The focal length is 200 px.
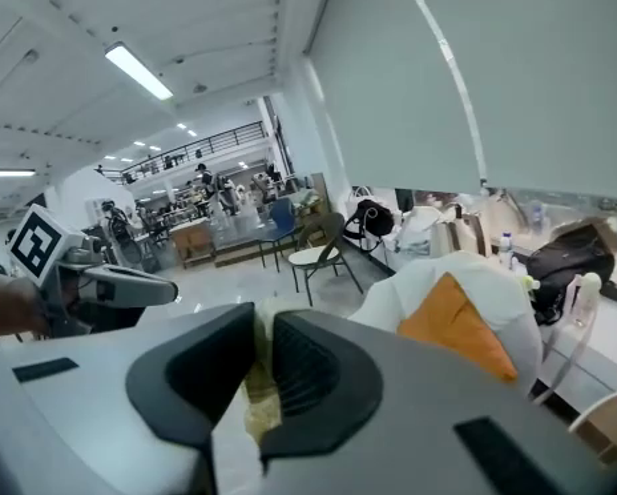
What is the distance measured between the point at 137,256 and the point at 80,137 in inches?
98.03

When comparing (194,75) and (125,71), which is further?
(194,75)

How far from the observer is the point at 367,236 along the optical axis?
1.98 m

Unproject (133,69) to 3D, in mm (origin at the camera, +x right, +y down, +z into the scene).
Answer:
(-1567, -1623, 961)

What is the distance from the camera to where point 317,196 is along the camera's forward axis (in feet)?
8.48

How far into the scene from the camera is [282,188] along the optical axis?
3.78m

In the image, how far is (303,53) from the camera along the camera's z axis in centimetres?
191.7

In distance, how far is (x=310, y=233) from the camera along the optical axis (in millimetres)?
1929

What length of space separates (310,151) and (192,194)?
2633mm

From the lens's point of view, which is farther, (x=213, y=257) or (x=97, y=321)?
(x=213, y=257)

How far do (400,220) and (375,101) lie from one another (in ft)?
3.29

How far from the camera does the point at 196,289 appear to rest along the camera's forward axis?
242.2 centimetres

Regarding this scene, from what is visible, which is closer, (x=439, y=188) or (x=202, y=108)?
(x=439, y=188)

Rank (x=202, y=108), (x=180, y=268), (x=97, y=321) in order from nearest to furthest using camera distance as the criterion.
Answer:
(x=97, y=321), (x=202, y=108), (x=180, y=268)

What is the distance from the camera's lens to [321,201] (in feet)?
8.52

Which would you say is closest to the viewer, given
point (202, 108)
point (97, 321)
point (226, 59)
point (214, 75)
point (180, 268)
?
point (97, 321)

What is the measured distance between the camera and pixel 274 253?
2.85 m

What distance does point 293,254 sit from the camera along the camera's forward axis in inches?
70.09

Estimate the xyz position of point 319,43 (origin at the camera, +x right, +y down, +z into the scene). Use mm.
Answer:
(250, -2168, 1552)

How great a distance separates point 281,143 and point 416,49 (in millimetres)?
3498

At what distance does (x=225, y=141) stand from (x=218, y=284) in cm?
314.0

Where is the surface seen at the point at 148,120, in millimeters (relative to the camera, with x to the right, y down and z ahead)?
(-2822, -2230, 2421)

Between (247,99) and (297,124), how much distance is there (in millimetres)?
1030
